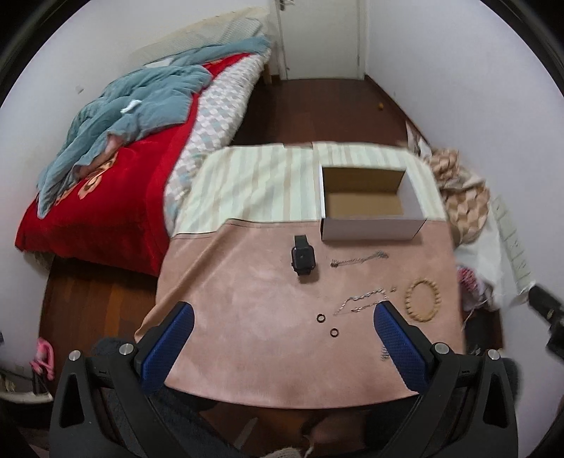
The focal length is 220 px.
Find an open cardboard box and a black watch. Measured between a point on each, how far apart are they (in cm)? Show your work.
Open cardboard box: at (369, 228), depth ≈ 33.6 cm
Black watch: at (302, 259), depth ≈ 31.7 cm
Gap in the image plane ≈ 12.2 cm
Depth gap = 33.6 − 31.7 = 1.9 cm
Straight-line distance = √(gap in the image plane² + depth gap²) = √(12.2² + 1.9²) = 12.3 cm
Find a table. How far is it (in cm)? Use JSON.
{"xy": [247, 352], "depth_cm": 29.6}
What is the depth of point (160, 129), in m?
0.589
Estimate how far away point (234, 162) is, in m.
0.511
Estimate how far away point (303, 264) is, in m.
0.315
